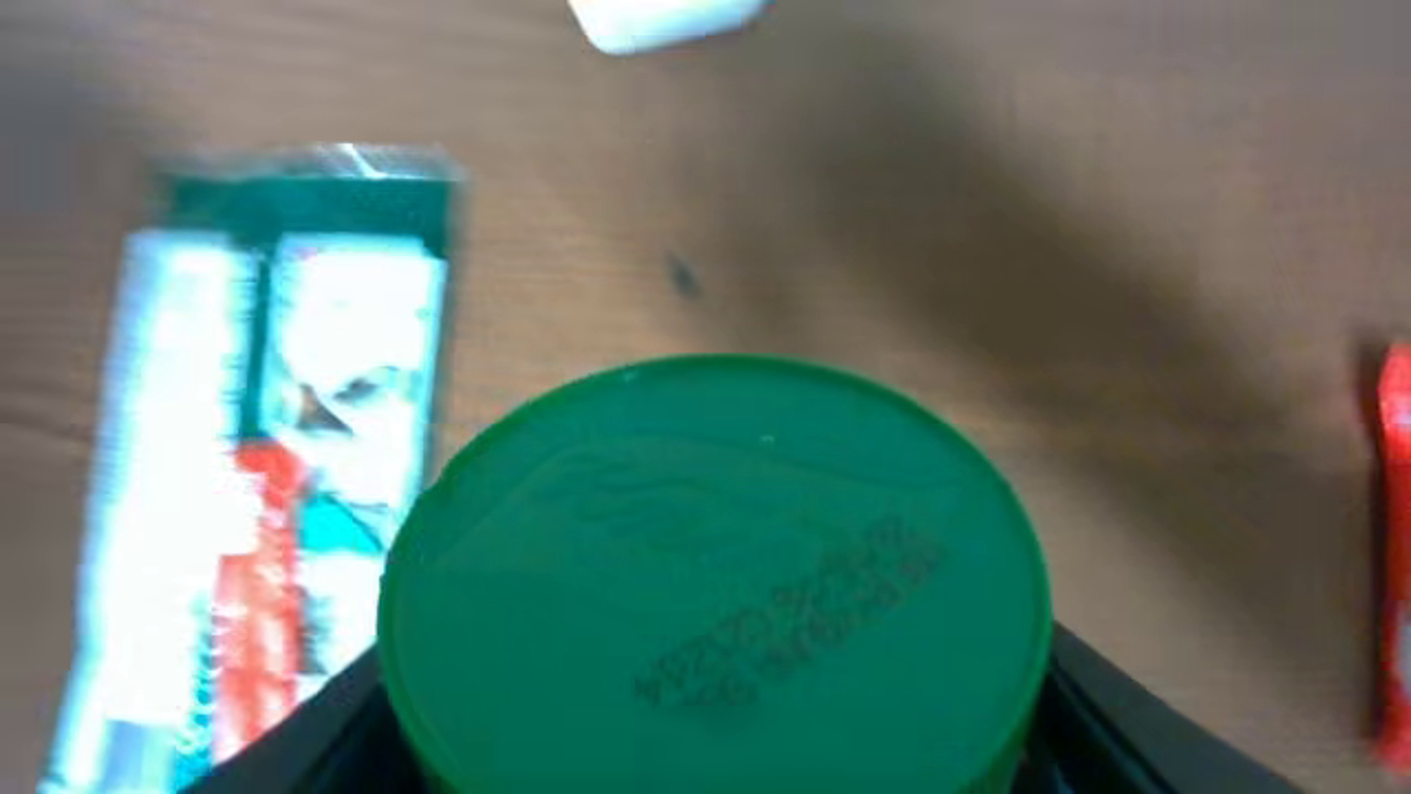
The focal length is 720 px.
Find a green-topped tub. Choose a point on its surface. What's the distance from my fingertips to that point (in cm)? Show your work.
Where the fingertips would meet: at (697, 657), depth ≈ 9.5 cm
Green-topped tub: at (711, 578), depth ≈ 6.8 cm
Ahead = object depth - fingertip depth = 6.8 - 9.5 = -2.7 cm
Right of the fingertips ≈ 0.1 cm
Down from the fingertips ≈ -1.7 cm
Distance = sqrt(ahead^2 + right^2 + down^2) = sqrt((-2.7)^2 + 0.1^2 + (-1.7)^2) = 3.2 cm
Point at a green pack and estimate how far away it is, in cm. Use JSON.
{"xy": [267, 444], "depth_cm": 29.4}
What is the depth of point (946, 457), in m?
0.078
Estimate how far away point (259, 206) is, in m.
0.323
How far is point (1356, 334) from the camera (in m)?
0.316
